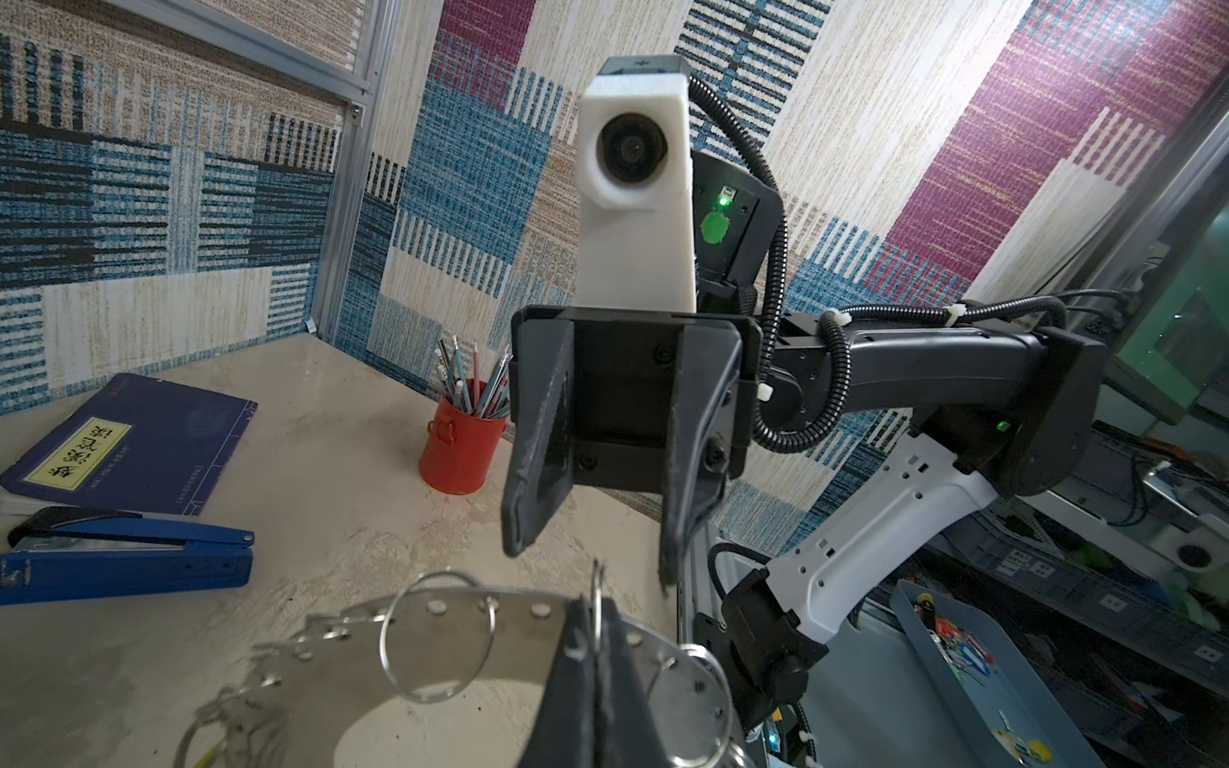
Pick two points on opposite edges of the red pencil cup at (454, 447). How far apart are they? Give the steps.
Physical size ≈ 8.4 cm
Edge pixels: (428, 438), (491, 460)
Apparent size = √((491 - 428)² + (460 - 438)²) = 67 px
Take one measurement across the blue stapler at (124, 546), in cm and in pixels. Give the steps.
Physical size ≈ 6.2 cm
Edge pixels: (122, 511), (128, 594)
Apparent size = √((128 - 122)² + (594 - 511)²) = 83 px
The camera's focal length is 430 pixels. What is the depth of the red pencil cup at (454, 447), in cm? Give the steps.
Distance from the camera = focal length × physical size / apparent size = 430 × 8.4 / 67 = 53.9 cm
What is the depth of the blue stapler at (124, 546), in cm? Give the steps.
Distance from the camera = focal length × physical size / apparent size = 430 × 6.2 / 83 = 32.1 cm
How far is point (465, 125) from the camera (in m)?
0.658
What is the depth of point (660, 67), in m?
0.128
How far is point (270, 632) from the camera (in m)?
0.353
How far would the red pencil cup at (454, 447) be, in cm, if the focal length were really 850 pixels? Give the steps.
Distance from the camera = focal length × physical size / apparent size = 850 × 8.4 / 67 = 106.6 cm
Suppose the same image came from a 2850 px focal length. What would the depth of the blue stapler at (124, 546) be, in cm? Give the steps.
Distance from the camera = focal length × physical size / apparent size = 2850 × 6.2 / 83 = 212.9 cm
